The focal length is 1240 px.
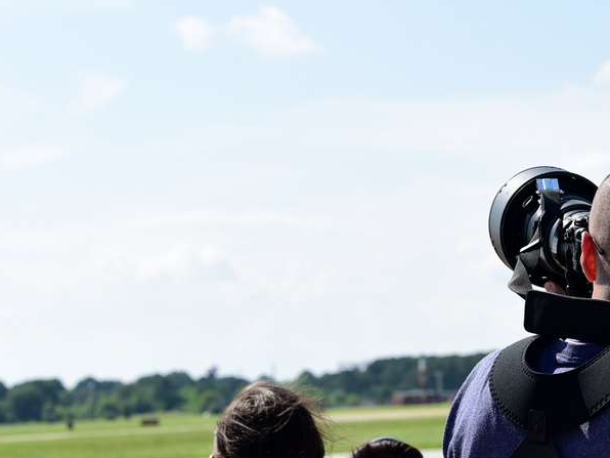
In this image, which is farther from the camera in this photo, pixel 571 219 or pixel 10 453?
pixel 10 453

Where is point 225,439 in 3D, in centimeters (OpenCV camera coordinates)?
(-21, 57, 338)

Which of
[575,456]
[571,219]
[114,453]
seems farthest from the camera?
[114,453]

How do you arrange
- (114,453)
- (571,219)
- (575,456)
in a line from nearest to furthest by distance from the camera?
(575,456)
(571,219)
(114,453)

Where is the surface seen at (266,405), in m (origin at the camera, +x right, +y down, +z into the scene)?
(-0.10, 0.47, 3.35)

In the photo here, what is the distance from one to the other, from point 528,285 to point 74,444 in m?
56.8

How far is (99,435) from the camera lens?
69316 mm

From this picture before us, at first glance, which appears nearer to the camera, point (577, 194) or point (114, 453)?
point (577, 194)

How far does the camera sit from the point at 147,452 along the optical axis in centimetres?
4379

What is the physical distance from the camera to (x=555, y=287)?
3591 mm

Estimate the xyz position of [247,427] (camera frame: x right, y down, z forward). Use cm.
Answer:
(-15, 53, 332)

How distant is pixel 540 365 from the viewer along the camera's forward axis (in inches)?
119

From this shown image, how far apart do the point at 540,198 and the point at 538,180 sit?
117 millimetres

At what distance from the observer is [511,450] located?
9.91 feet

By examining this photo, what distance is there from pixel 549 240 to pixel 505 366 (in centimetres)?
57

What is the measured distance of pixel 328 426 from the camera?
3522 millimetres

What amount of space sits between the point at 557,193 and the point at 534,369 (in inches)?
31.8

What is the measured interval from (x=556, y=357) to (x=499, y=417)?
21 cm

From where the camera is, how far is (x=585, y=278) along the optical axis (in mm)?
3340

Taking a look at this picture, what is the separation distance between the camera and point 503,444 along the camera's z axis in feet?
9.97

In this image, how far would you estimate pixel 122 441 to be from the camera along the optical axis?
5765cm

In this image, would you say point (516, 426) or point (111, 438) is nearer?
point (516, 426)

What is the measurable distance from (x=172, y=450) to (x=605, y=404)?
42.7m
